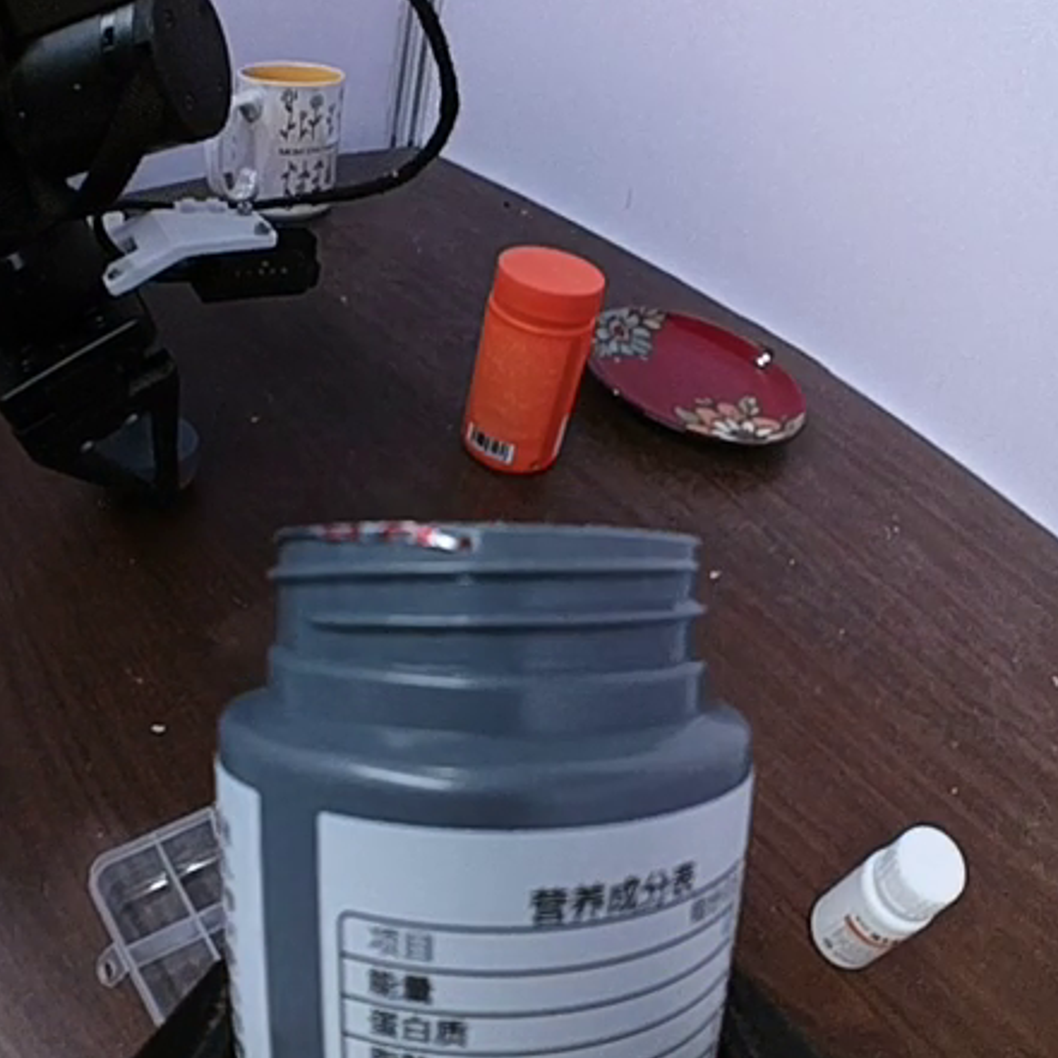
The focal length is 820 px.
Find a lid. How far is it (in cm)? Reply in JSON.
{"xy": [555, 289], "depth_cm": 35.0}
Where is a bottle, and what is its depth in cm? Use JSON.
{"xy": [912, 879], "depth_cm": 21.9}
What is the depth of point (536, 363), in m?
0.372
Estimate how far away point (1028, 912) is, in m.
0.272
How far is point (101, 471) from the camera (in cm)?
32.6
